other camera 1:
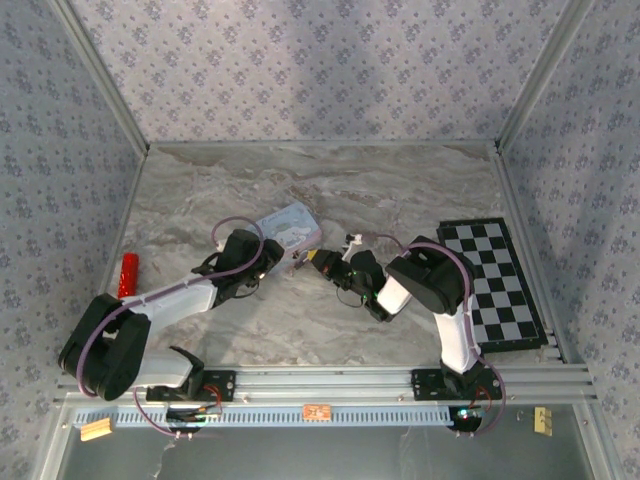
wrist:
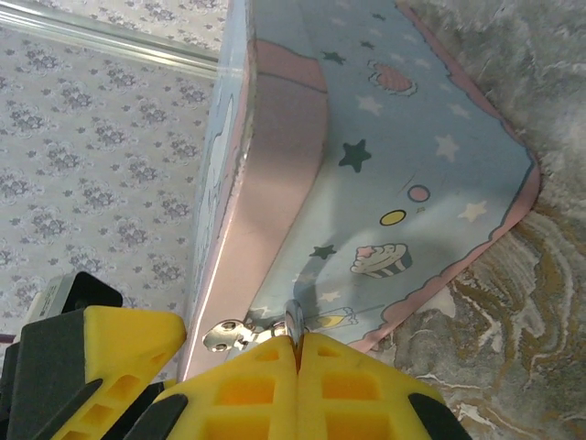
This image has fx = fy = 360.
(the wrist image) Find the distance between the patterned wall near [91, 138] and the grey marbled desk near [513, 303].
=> My estimate is 70.3 cm.
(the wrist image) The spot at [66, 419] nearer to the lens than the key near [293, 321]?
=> no
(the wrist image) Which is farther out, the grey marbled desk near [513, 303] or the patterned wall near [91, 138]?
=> I think the patterned wall.
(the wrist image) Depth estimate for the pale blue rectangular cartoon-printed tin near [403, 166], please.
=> About 7.2 cm from the camera.
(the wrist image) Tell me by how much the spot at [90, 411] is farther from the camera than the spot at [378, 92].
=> That's about 5.2 cm.
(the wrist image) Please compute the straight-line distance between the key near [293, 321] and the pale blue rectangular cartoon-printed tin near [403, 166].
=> Straight line: 4.9 cm.
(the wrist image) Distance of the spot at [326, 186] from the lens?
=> 7.0 cm from the camera.
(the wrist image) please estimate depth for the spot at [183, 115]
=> Approximately 69.3 cm.
